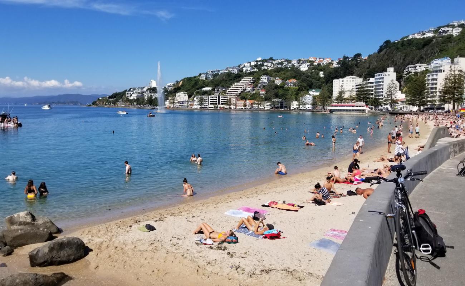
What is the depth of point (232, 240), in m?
8.75
